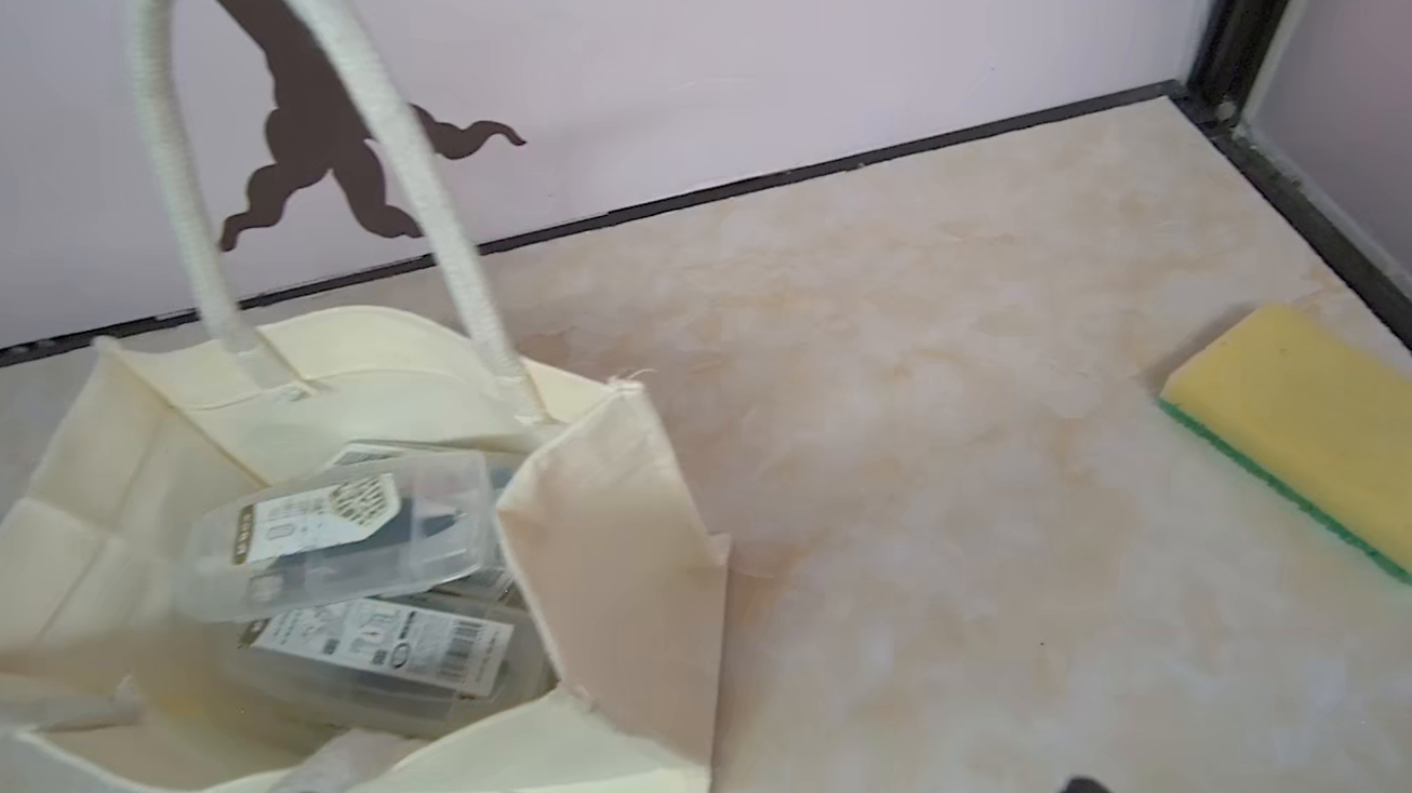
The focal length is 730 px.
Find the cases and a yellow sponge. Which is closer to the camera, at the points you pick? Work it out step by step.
Cases: at (346, 526), depth ≈ 27.1 cm
Yellow sponge: at (1357, 447), depth ≈ 30.6 cm
Depths: 27.1 < 30.6
Closer to the camera: cases
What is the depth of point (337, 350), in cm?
28.6
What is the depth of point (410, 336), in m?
0.280
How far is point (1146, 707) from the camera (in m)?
0.281
